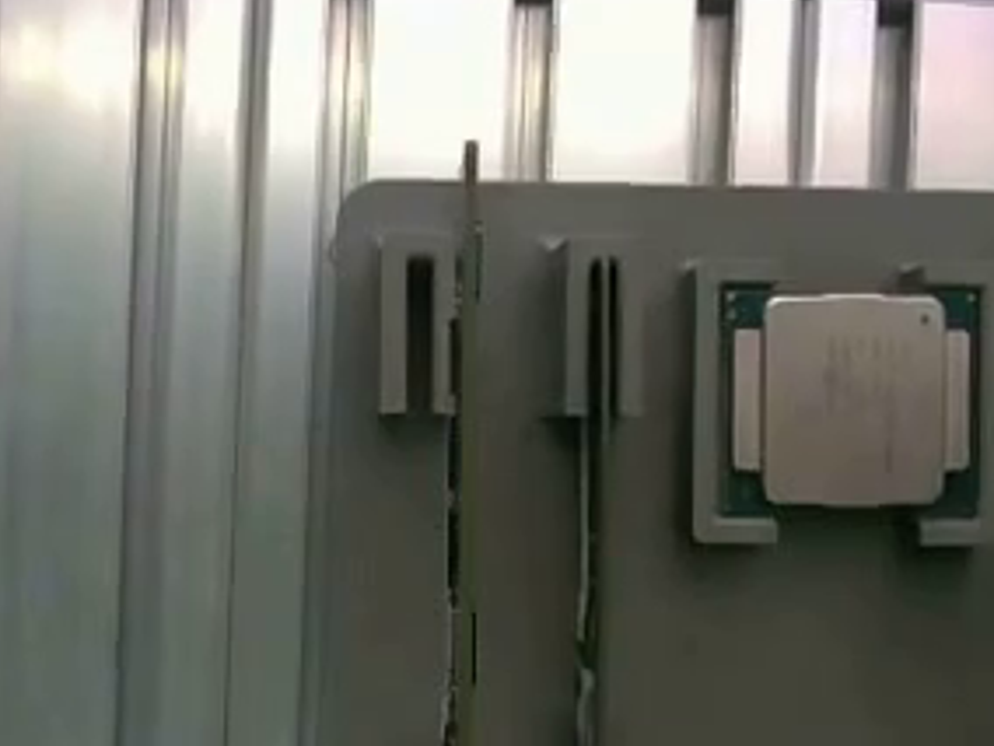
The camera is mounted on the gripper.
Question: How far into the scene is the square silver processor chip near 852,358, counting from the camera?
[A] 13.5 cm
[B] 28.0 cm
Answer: B

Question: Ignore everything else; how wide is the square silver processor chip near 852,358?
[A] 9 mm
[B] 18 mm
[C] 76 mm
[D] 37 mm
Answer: D

